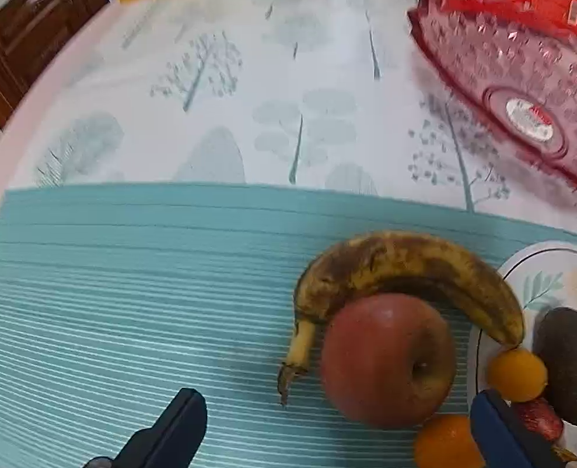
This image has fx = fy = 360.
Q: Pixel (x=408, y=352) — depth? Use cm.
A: It's 14.0 cm away.
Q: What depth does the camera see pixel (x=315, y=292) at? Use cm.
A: Roughly 18.6 cm.
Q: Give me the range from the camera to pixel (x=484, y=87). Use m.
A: Looks like 0.300 m.
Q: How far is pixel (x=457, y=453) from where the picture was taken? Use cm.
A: Around 13.4 cm.
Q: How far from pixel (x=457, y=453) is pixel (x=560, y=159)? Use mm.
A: Just about 280 mm.
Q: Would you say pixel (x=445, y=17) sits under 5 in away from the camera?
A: no
